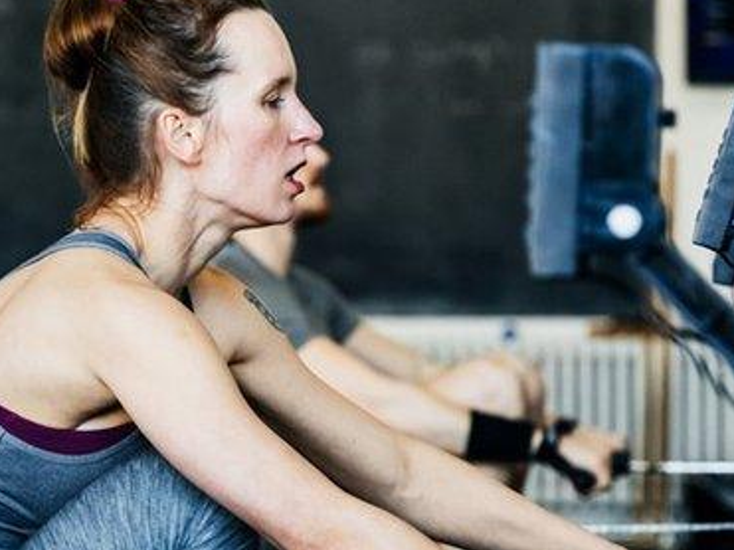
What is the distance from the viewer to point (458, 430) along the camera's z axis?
3169 millimetres

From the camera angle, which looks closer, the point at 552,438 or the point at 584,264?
the point at 584,264

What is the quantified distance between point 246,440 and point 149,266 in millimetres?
371

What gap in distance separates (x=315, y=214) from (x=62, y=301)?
2284 mm

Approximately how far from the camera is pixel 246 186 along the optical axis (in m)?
2.01

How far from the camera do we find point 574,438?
3046 mm

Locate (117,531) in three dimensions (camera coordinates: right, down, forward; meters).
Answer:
(-0.22, 0.23, 1.76)

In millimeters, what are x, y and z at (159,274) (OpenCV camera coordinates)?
(-210, -1, 2004)

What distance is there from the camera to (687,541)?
21.9 ft

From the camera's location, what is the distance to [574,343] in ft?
22.3

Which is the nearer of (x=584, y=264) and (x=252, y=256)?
(x=584, y=264)

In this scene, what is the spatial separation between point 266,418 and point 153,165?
30 centimetres

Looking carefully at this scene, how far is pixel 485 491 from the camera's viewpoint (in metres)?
2.08

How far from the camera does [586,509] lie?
6.79m

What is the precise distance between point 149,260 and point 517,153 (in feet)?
16.0

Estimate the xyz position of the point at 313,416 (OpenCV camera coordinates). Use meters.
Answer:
(-0.06, 0.15, 2.10)

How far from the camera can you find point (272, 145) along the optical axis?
2.03m

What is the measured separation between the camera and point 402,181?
678 cm

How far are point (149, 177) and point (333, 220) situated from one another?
15.7ft

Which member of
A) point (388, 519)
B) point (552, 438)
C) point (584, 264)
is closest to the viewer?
point (584, 264)

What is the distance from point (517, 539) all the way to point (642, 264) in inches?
33.0

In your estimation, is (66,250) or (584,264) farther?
(66,250)

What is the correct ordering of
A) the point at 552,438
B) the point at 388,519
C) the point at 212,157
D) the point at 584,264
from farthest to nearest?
1. the point at 552,438
2. the point at 212,157
3. the point at 388,519
4. the point at 584,264
